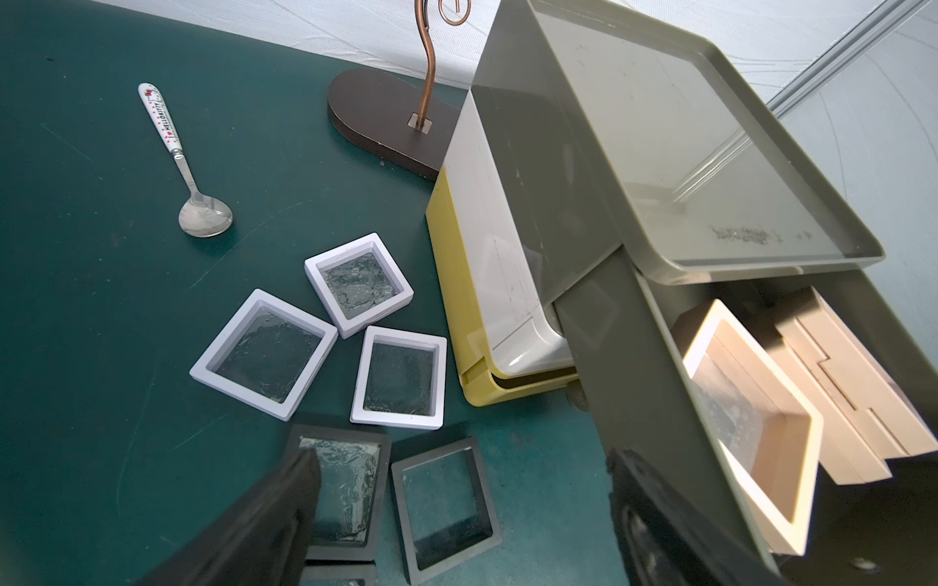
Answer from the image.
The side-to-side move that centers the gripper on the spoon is 20.8 cm left.
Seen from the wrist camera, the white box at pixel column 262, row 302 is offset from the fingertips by 15.4 cm left.
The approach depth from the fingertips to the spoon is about 19.8 cm.
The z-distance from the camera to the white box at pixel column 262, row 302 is 25.1 cm.
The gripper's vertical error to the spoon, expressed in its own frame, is 1.4 cm up.
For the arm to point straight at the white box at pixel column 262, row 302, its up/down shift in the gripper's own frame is 3.6 cm down.
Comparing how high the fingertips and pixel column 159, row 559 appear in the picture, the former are higher.
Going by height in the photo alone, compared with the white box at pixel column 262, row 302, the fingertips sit lower.
